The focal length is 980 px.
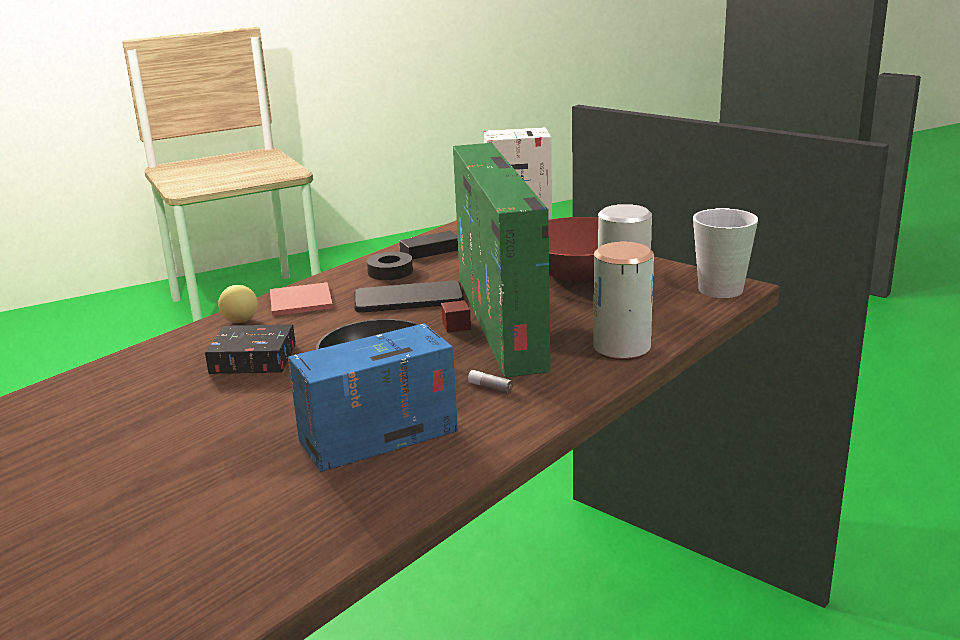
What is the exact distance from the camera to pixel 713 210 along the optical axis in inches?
50.56

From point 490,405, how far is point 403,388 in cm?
12.9

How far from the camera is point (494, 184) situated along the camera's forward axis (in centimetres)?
110.5

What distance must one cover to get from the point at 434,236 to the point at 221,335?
0.423 metres

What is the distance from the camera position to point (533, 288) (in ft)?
3.439

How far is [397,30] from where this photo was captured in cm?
354.8

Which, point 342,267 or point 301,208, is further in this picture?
point 301,208

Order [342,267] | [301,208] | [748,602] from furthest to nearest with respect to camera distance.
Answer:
[301,208] > [748,602] > [342,267]

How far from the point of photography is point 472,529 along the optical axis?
2051 mm

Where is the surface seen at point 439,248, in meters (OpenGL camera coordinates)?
(-0.060, 0.106, -1.455)

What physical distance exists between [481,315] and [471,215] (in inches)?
4.81

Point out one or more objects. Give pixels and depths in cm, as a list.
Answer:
- box (504, 257): 102.8 cm

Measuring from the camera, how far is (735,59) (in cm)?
310.8

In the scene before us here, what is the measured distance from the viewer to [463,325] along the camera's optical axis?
3.942 feet

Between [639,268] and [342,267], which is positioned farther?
[342,267]

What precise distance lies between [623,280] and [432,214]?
2851 mm

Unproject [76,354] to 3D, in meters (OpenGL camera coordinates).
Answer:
(-1.206, -0.103, -2.927)

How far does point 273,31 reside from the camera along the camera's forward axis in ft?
10.987
